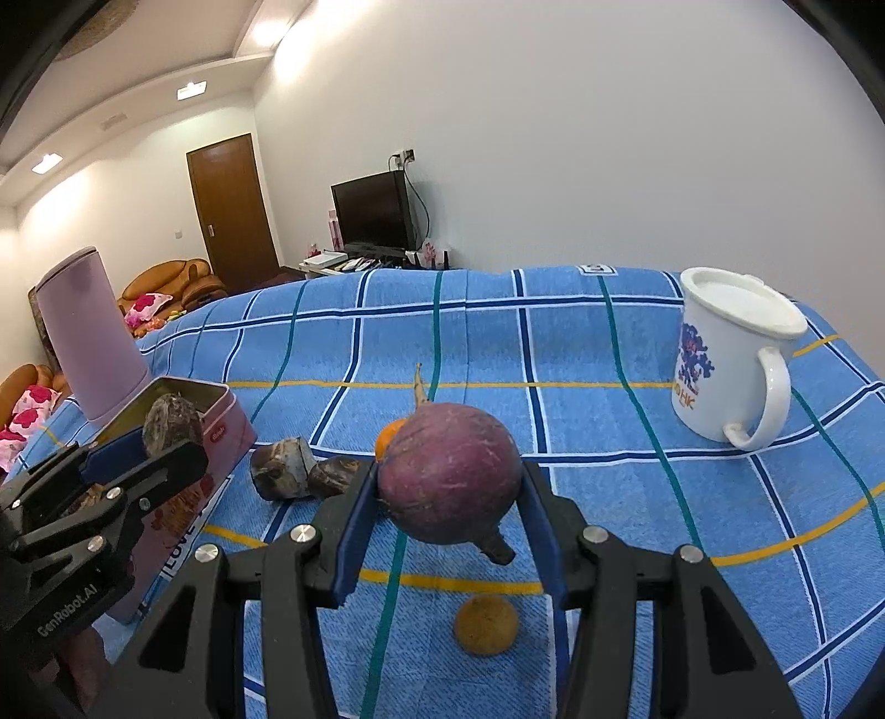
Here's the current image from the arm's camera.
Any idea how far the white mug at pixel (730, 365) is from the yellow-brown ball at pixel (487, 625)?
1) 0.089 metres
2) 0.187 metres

2)

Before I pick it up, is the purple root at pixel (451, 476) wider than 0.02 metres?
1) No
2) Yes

2)

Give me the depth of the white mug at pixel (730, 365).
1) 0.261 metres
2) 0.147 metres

2)

